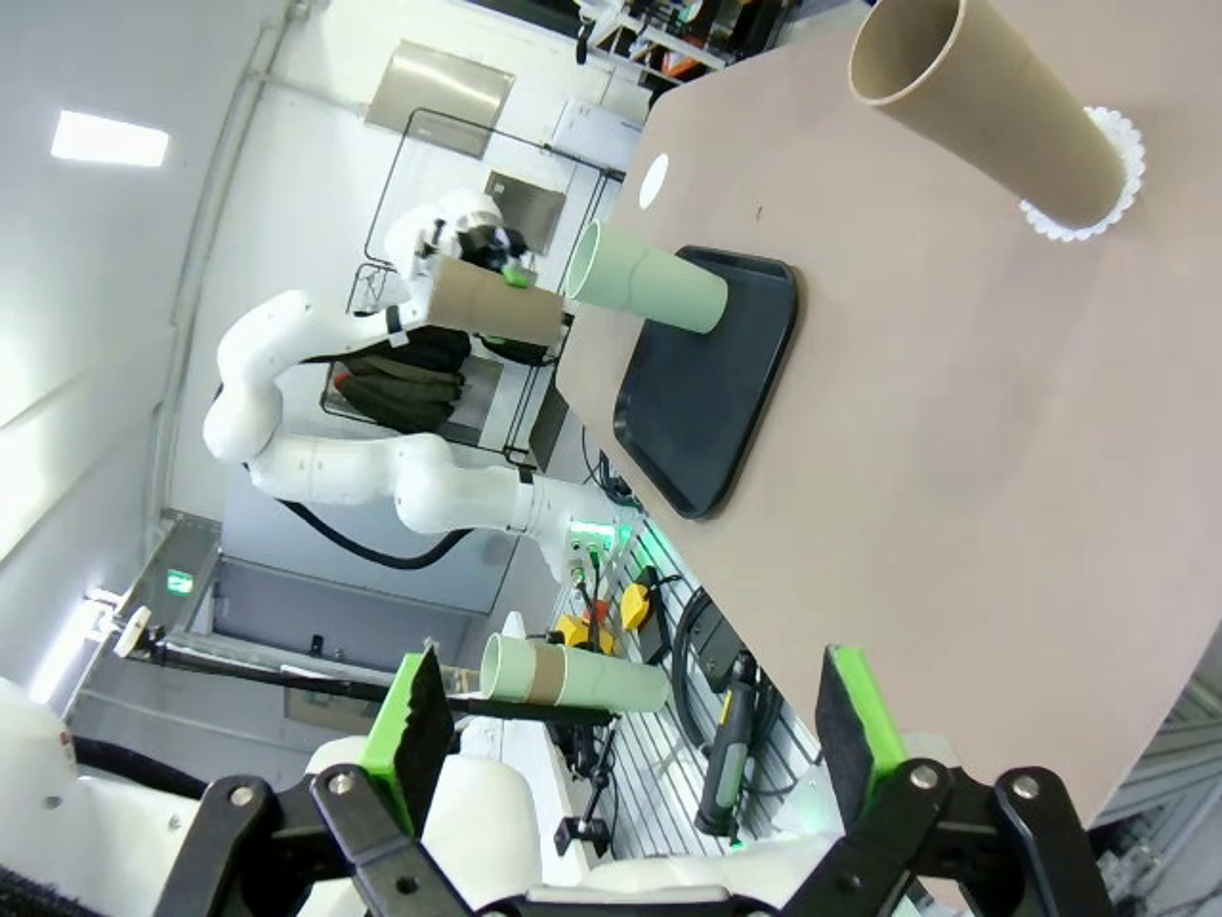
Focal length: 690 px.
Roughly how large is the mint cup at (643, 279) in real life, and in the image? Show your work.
True size ≈ 17.5 cm
Edge pixels: (573, 255), (724, 308)
Apparent size = √((724 - 573)² + (308 - 255)²) = 160 px
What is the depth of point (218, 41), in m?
2.848
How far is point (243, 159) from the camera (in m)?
3.642
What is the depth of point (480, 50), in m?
3.798
